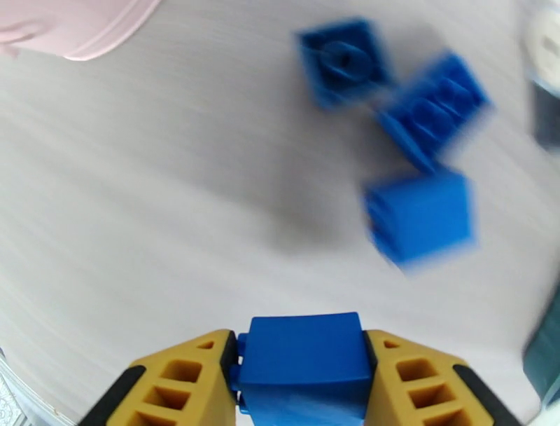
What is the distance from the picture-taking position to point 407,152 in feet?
0.39

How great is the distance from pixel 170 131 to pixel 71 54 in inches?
3.09

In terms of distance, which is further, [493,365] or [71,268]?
[493,365]

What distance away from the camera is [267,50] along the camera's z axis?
0.391 ft

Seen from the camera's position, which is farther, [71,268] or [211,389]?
[71,268]

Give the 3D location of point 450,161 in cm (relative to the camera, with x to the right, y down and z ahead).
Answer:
(8.3, -2.4, 13.3)

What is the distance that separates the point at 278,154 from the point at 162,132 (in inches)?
2.24

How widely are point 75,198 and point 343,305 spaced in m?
0.16

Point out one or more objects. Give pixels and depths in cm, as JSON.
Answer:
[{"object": "blue studded plastic brick", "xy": [302, 363], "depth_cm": 6.8}]

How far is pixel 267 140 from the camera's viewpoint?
129 mm

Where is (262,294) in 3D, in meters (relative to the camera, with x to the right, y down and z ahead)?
(-0.013, 0.045, 0.148)

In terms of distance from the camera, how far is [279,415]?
6.7cm

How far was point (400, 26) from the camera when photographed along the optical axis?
116 millimetres

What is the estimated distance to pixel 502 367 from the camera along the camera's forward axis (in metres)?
0.18

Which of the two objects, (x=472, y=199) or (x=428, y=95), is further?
(x=472, y=199)

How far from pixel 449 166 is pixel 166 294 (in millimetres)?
166

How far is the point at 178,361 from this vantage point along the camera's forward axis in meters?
0.07

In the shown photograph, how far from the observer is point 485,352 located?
6.65 inches
